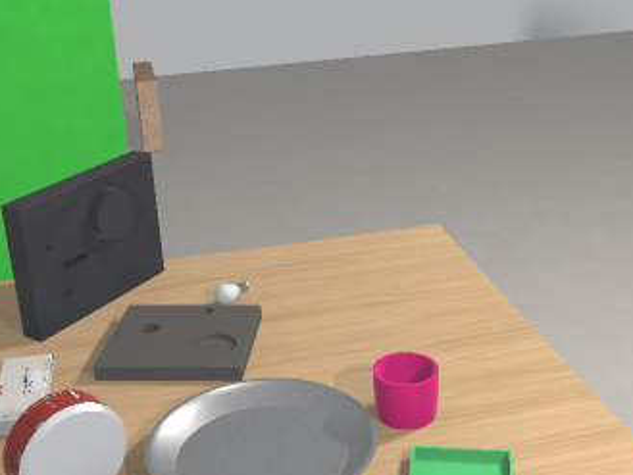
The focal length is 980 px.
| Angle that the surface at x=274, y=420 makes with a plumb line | 90 degrees |
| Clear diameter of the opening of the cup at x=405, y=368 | 48 mm |
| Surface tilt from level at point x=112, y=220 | 90 degrees |
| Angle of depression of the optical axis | 23 degrees |
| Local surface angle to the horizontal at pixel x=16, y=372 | 0 degrees |
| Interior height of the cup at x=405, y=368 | 38 mm |
